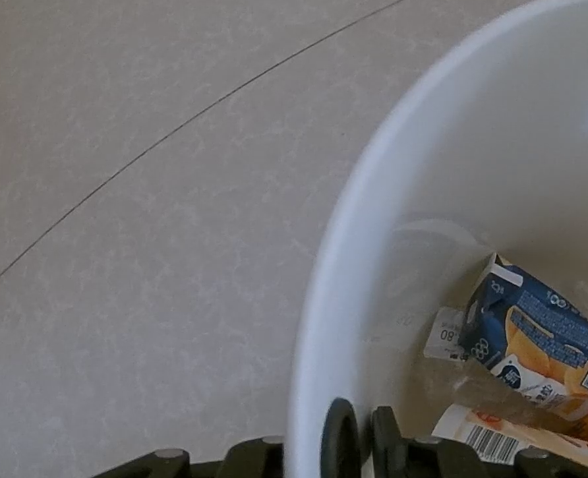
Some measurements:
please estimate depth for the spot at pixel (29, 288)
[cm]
around 38.3 centimeters
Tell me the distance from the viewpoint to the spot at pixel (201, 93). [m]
around 0.386 meters
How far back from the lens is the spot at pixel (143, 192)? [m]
around 0.375 meters
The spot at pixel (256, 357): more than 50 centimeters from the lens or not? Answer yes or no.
no
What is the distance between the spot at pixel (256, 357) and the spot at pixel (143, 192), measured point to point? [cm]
around 16.8 centimeters
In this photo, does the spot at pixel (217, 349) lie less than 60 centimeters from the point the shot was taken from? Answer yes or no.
yes
